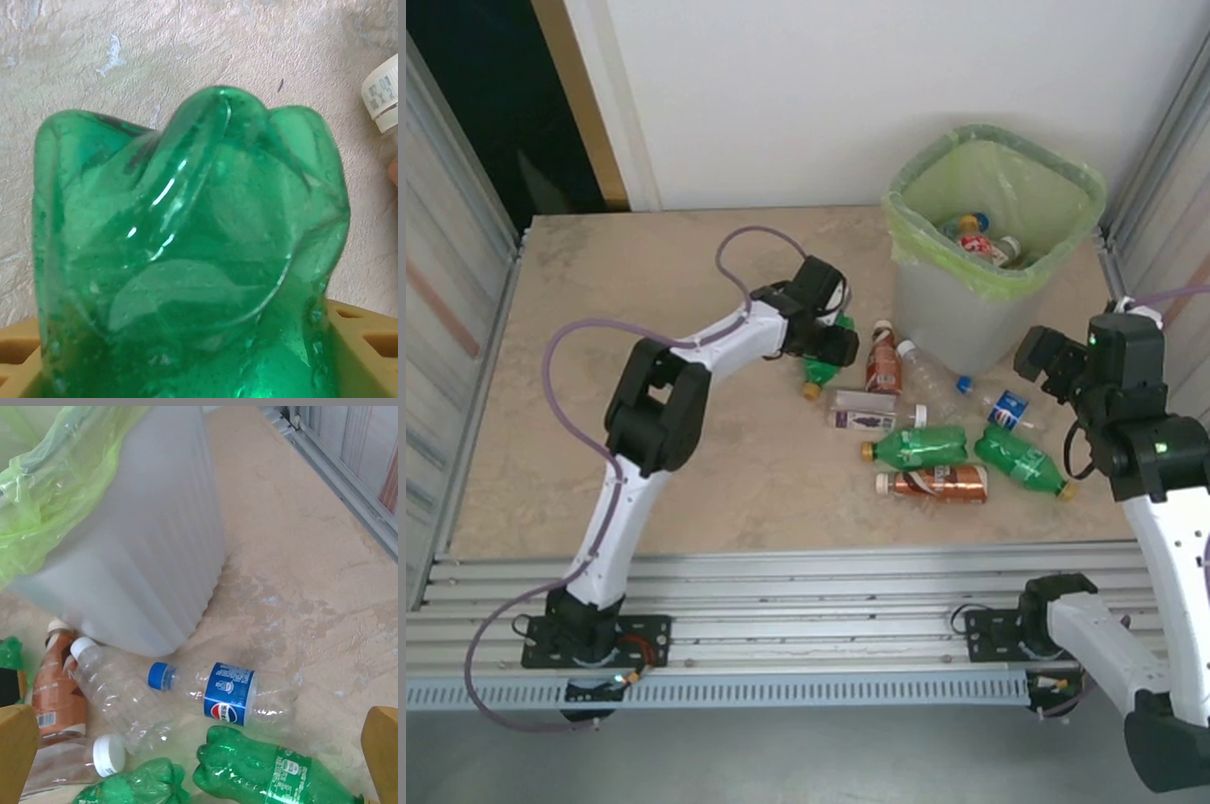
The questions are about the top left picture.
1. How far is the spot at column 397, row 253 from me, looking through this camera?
11.0 centimeters, roughly.
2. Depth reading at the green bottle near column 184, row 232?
Depth: 6.1 centimeters.
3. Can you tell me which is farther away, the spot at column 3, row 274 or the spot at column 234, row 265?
The spot at column 3, row 274, I'd say.
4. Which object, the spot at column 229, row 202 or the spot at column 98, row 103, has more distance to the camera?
Probably the spot at column 98, row 103.
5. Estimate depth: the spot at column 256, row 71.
I'd estimate 10.5 centimeters.
